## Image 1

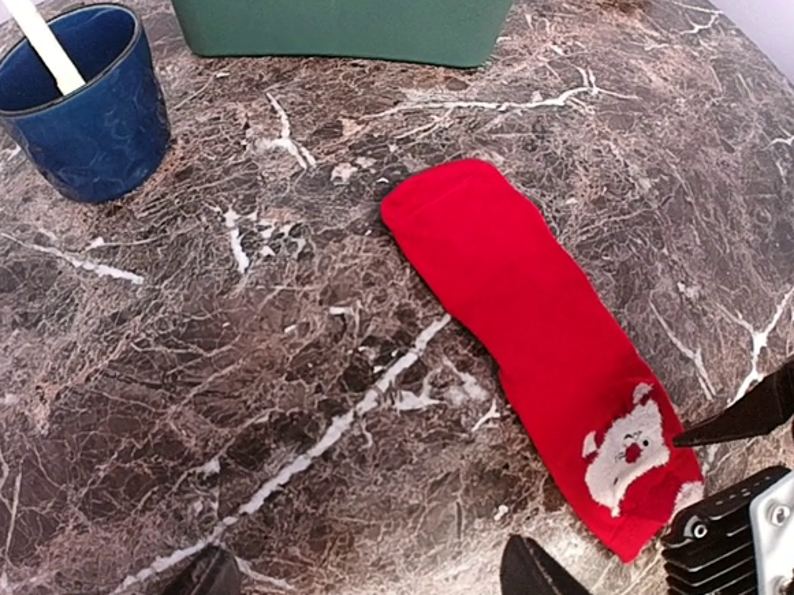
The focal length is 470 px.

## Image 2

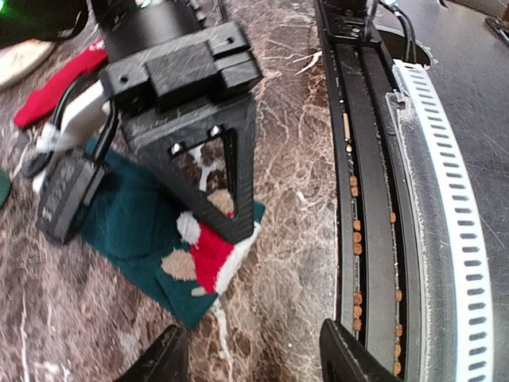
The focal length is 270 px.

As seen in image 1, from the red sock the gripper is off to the left.
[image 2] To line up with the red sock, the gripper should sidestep left.
